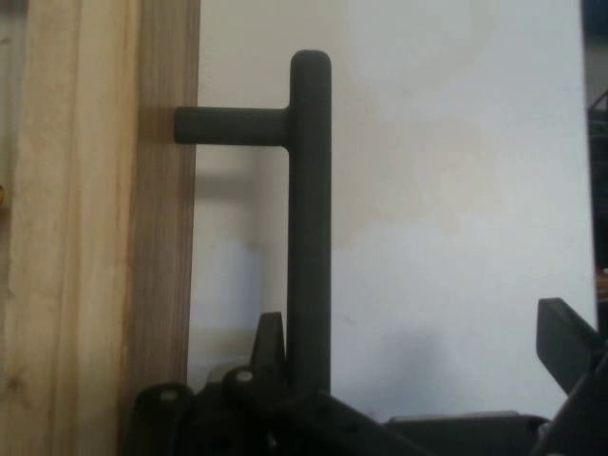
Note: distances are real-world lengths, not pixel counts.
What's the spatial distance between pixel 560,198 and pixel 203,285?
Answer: Close to 17.3cm.
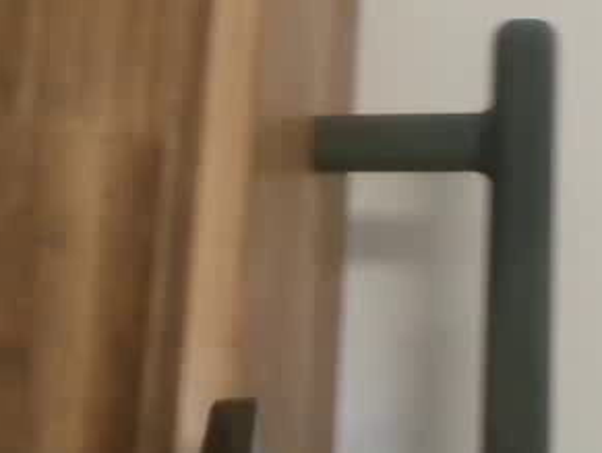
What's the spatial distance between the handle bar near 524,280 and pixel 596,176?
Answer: Close to 8.0cm.
